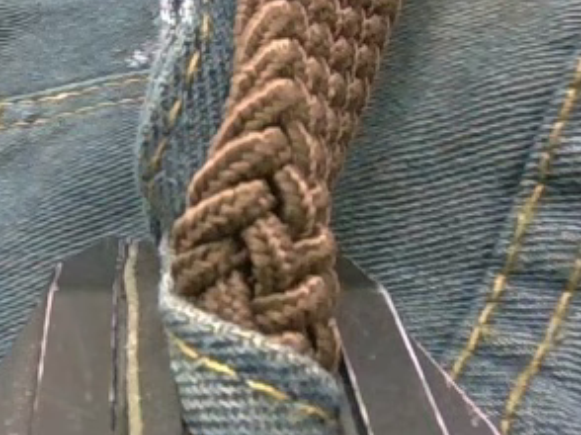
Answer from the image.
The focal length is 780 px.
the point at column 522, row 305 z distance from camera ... 0.089 m
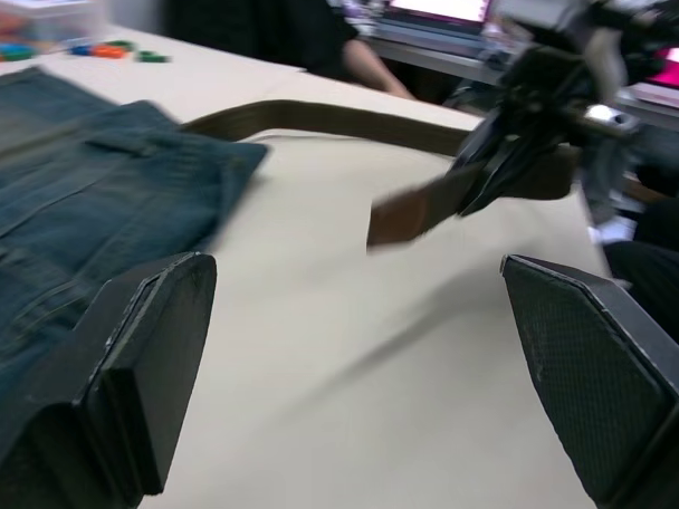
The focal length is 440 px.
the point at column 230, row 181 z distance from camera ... 0.318 m
